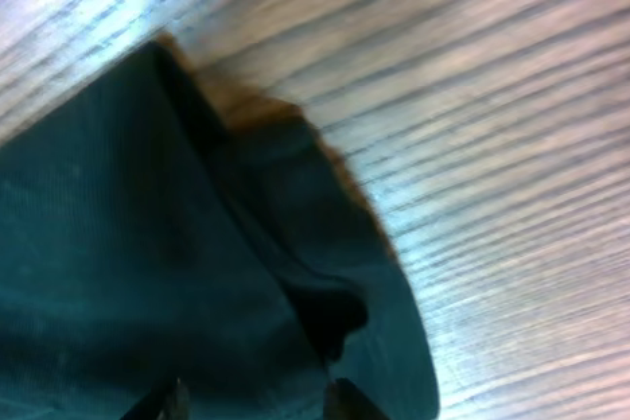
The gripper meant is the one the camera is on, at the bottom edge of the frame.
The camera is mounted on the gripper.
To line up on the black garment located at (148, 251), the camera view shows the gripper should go up.
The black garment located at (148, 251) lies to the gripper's left.
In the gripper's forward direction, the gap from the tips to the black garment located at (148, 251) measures 4.1 centimeters.
